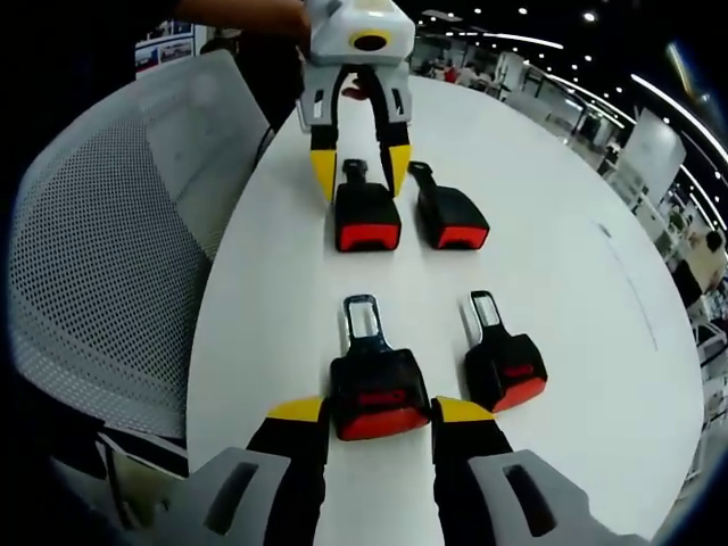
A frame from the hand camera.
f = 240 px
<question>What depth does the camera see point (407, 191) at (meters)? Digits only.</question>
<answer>0.259</answer>
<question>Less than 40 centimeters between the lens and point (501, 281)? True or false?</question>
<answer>true</answer>
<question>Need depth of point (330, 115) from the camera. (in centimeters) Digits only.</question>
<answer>16.6</answer>
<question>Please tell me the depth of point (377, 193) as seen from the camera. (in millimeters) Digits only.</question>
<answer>200</answer>
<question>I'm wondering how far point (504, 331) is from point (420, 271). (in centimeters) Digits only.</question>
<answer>8.3</answer>
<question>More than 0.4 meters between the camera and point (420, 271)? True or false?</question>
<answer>false</answer>
